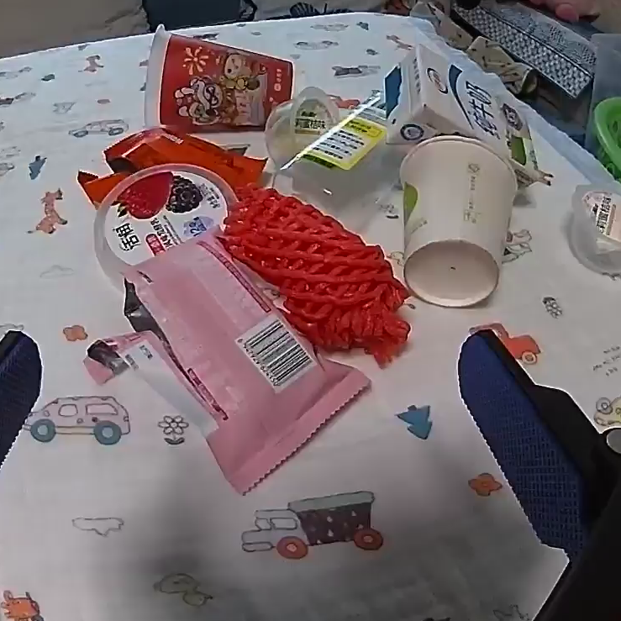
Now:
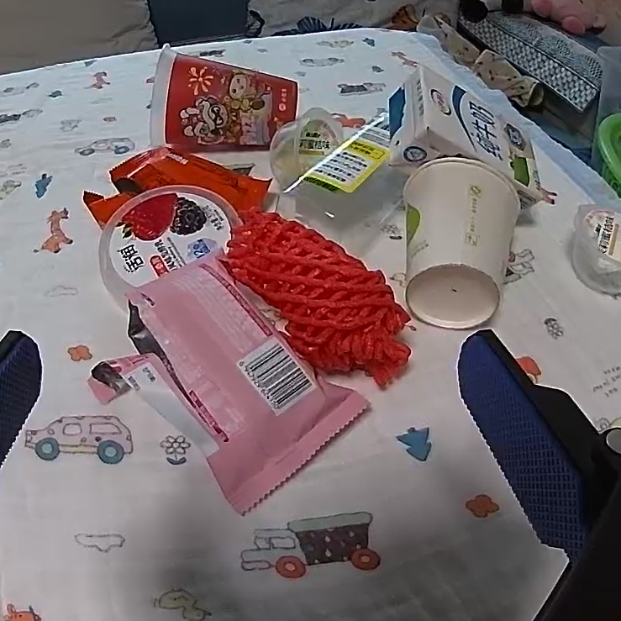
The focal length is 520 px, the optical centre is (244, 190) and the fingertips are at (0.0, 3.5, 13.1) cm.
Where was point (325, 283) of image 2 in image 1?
[325, 258]
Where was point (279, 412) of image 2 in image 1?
[279, 389]
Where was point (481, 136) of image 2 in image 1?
[478, 115]
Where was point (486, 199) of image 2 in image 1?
[484, 177]
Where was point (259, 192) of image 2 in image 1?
[255, 171]
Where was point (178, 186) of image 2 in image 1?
[174, 165]
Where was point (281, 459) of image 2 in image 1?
[282, 438]
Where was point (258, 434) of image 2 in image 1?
[258, 413]
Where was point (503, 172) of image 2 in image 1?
[501, 151]
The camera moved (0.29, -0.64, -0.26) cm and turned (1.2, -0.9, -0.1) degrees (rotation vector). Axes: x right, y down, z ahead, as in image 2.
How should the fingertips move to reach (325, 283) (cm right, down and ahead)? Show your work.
Match in image 1: (325, 258)
Lens distortion: small
Corrected for the turn = (325, 258) rotated by (-1.2, 0.9, 0.1) degrees = (334, 269)
Disparity in y = 269 - 283 = -14 px
Pixels from centre = 269 - 190 = 79 px
Depth = (focal length × move down - pixels from centre × move ahead) / disparity = (520 × (-0.64) - 79 × (-0.26)) / (-14) = (-332.8 - (-20.54)) / (-14) = -312.26 / (-14) = 22.3 cm
Right of the camera = (x - centre x) × depth / focal length = (325 - 244) × 22.3 / 520 = 3.5 cm
Down from the camera = (y - centre y) × depth / focal length = (283 - 190) × 22.3 / 520 = 4.0 cm
Offset = (right, down, depth) - fingertips = (3.5, 4.0, 22.3) - (0.0, 3.5, 13.1) = (3.5, 0.5, 9.2) cm
If I closed now, would that point be between the fingertips? no
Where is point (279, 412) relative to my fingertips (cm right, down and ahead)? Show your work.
Match in image 1: (279, 389)
Lens distortion: too large to triangulate
Estimated depth ≈ 21.2 cm
Right of the camera ≈ 1.5 cm
Down from the camera ≈ 9.7 cm
Offset = (right, down, depth) - fingertips = (1.5, 9.7, 21.2) - (0.0, 3.5, 13.1) = (1.5, 6.2, 8.1) cm
If I closed now, would that point be between the fingertips? no
